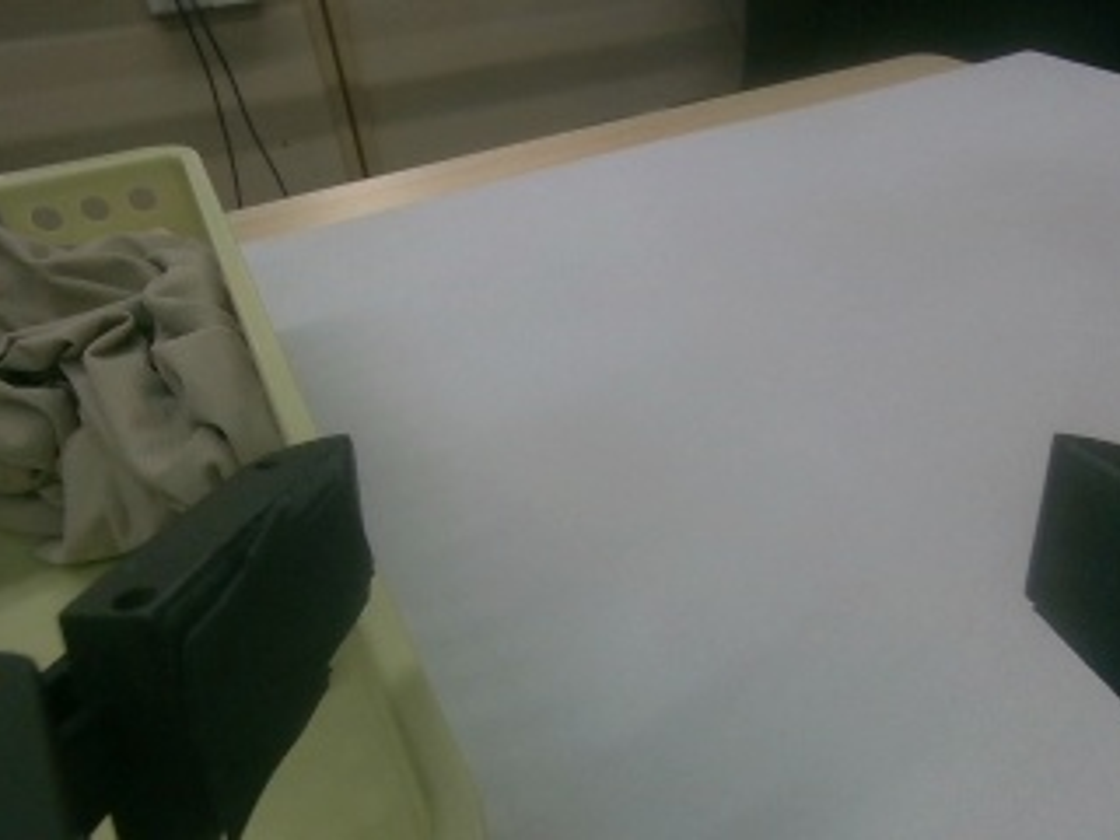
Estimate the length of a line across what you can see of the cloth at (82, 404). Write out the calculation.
Real span ≈ 9.3 cm
Edge pixels: (82, 246), (82, 561)
Span in pixels = 561 − 246 = 315 px
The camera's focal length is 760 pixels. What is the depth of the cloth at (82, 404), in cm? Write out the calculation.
Distance from the camera = focal length × real span / span in pixels = 760 × 9.3 / 315 = 22.4 cm
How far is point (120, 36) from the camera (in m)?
1.158
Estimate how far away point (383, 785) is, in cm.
17.9
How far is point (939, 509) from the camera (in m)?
0.242
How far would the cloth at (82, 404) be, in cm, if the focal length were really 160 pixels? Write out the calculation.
Distance from the camera = focal length × real span / span in pixels = 160 × 9.3 / 315 = 4.7 cm
